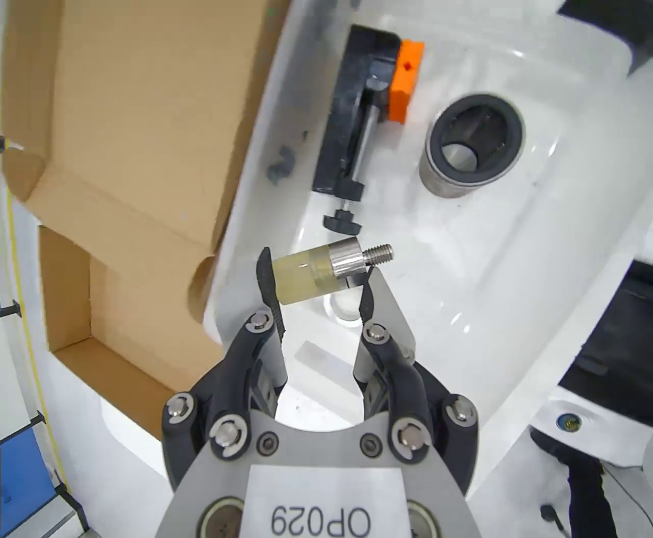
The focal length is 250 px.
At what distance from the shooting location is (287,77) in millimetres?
139

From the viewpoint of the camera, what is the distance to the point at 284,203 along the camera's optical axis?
0.682 ft

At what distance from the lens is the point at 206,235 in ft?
0.729

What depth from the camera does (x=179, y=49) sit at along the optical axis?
7.22 inches

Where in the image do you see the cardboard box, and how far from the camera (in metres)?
(128, 116), 0.219 metres

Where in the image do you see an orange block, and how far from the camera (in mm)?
(406, 87), 147 mm

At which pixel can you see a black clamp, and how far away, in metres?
(341, 127), 0.160 metres

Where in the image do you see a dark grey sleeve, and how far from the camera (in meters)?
(449, 184), 0.144 meters

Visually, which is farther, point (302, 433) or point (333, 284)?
point (333, 284)

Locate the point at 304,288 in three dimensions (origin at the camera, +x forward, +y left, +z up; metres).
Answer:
(0.133, 0.005, -0.009)

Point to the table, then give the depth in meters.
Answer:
(473,265), 0.204 meters

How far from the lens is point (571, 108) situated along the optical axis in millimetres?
160

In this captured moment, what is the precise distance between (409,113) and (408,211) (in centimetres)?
7.9

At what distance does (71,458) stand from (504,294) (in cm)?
384.2

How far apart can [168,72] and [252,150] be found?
134 mm

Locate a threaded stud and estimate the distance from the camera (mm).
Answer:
(306, 275), 131 mm

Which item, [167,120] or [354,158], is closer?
[354,158]

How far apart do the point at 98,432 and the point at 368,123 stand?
289.6cm

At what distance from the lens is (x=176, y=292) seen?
0.229 meters

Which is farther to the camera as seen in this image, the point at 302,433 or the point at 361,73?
the point at 361,73

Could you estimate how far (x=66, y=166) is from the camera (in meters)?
0.270

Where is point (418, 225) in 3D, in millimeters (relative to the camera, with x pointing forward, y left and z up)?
(212, -91, 39)

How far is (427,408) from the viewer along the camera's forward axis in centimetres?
6.7
